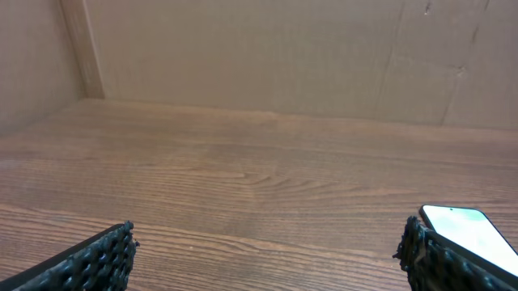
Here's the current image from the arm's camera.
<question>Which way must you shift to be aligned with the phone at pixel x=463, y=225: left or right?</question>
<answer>Right.</answer>
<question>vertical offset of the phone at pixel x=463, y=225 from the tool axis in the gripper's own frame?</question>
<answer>Down 15.1 cm.</answer>
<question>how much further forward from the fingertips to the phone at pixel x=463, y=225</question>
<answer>16.9 cm.</answer>
